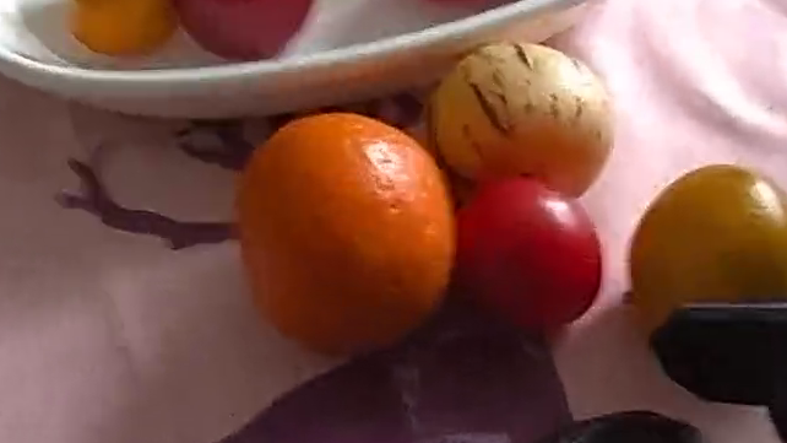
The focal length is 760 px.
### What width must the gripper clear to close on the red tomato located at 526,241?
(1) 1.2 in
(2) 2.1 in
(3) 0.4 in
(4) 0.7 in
1

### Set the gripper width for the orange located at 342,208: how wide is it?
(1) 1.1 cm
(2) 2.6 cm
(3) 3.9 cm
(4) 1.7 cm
3

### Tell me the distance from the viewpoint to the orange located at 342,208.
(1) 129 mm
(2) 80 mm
1

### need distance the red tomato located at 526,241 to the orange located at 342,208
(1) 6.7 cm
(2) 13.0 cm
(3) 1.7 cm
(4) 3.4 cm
4

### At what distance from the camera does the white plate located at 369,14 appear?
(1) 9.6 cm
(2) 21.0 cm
2

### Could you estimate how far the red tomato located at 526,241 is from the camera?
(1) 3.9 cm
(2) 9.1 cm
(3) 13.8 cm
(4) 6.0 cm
3

